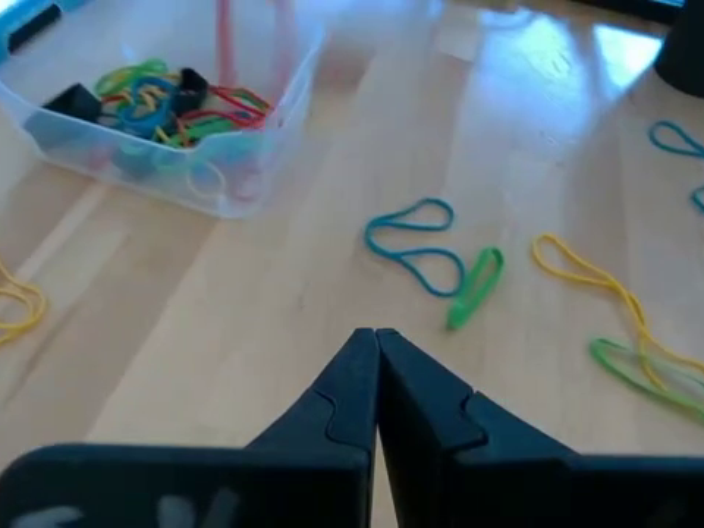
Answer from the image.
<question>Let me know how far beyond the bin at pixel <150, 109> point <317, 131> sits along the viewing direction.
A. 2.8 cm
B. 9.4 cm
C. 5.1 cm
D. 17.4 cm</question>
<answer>C.</answer>
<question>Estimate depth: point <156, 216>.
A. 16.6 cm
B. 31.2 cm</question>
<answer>B.</answer>
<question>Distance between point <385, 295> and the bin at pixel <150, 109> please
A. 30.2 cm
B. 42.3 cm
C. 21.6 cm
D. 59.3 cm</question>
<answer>C.</answer>
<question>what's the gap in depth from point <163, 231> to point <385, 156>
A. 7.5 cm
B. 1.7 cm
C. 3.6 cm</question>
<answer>A.</answer>
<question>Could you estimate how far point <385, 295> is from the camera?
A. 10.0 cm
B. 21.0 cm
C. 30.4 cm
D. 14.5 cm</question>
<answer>C.</answer>
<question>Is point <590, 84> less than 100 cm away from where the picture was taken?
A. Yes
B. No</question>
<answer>A.</answer>
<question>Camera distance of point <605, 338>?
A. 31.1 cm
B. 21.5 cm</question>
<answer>A.</answer>
